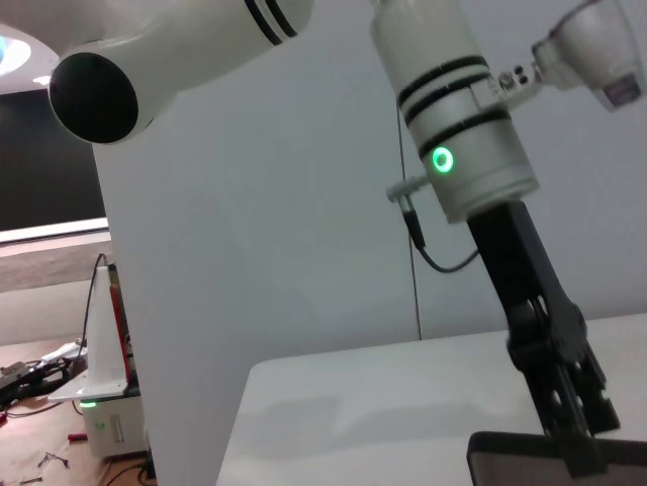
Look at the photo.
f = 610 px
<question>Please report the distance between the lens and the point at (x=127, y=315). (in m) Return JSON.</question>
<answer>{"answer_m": 0.785}</answer>
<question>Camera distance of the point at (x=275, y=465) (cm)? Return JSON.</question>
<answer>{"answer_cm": 50.0}</answer>
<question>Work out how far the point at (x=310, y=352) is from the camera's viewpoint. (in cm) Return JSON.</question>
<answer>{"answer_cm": 78.4}</answer>
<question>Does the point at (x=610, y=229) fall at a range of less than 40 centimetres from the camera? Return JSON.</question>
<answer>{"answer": false}</answer>
